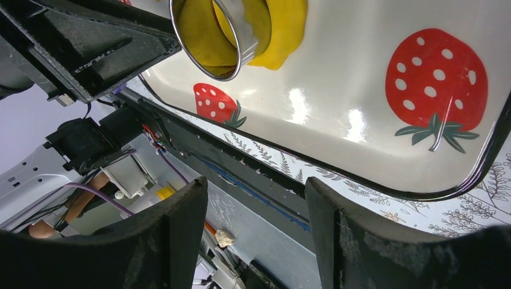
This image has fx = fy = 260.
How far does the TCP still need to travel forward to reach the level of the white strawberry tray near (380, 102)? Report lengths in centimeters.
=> 3.2 centimeters
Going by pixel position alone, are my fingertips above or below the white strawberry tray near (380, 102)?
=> below
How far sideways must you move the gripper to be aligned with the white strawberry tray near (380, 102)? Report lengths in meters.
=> right 0.070 meters
